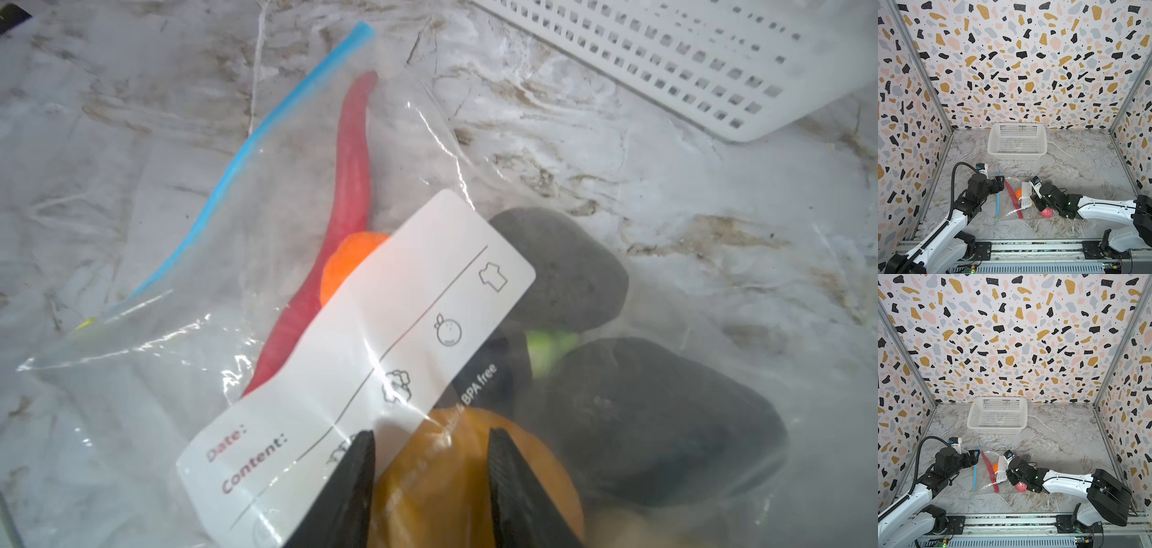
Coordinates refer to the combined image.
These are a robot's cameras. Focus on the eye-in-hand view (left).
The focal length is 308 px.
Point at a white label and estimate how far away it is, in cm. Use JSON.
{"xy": [380, 342], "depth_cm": 10.4}
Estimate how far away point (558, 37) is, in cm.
24.0
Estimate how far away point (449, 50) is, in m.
0.263
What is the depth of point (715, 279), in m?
0.185
